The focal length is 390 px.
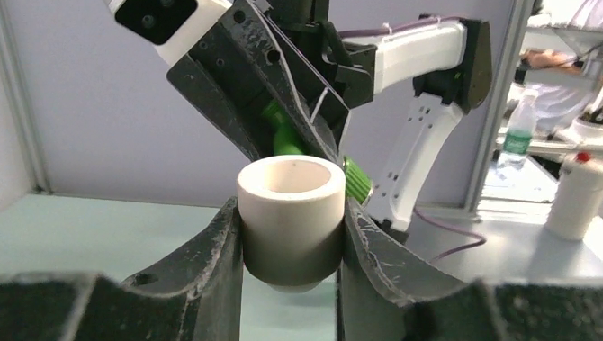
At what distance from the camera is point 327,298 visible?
2.055 feet

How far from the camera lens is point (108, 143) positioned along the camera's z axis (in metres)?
0.892

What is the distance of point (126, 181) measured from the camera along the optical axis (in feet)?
3.058

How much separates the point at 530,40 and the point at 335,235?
0.876m

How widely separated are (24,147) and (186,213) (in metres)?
0.422

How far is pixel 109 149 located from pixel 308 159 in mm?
891

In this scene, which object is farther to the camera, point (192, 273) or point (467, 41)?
point (467, 41)

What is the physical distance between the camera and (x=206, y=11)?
24.2cm

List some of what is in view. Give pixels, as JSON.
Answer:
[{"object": "white elbow pipe", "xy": [292, 189]}]

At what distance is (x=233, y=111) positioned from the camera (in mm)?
227

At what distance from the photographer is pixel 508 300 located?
35 millimetres

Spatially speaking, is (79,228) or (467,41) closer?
(467,41)

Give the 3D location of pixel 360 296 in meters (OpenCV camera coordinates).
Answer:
(0.014, 0.030, 0.094)

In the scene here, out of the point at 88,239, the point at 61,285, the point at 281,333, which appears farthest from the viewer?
the point at 88,239

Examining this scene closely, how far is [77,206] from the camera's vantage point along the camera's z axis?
837 mm

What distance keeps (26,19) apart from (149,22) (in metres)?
0.752

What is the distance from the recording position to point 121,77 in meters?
0.822

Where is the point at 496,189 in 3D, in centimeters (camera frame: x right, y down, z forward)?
(49.8, 4.8, 98.6)
